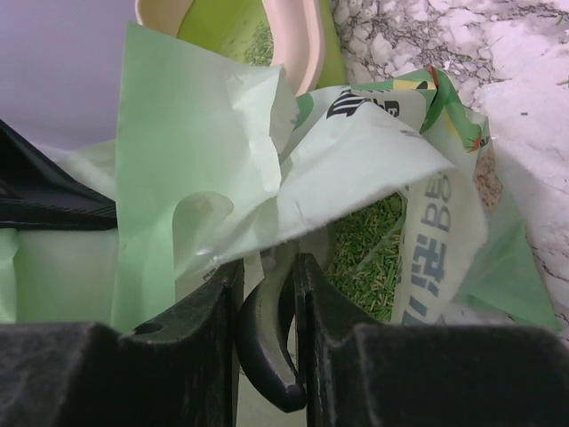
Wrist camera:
closest to lens, the surface at 482,268 or the surface at 73,67 = The surface at 482,268.
estimated depth of the surface at 212,141 = 144 mm.
depth gap the surface at 528,28 vs the surface at 264,139 = 131 mm.
